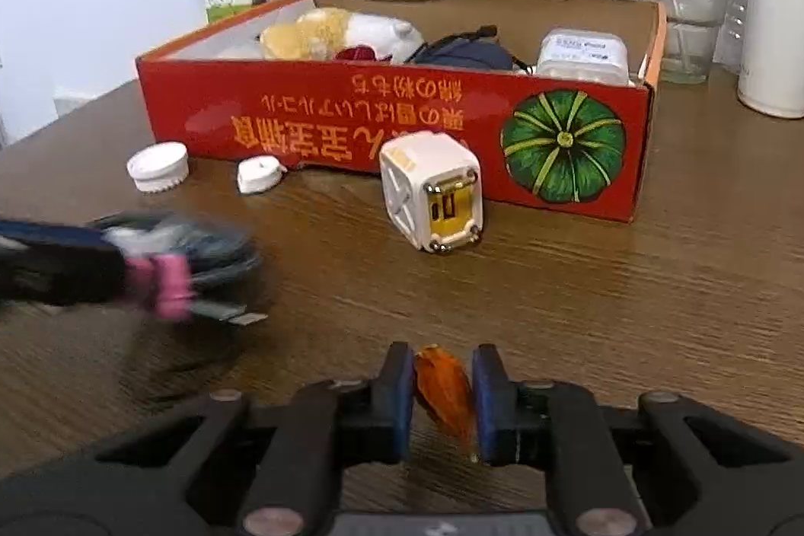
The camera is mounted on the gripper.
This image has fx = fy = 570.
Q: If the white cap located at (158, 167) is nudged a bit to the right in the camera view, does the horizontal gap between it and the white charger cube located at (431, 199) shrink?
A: yes
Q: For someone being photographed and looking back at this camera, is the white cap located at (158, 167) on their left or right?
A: right
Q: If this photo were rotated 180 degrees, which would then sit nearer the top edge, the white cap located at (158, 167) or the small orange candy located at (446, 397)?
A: the small orange candy
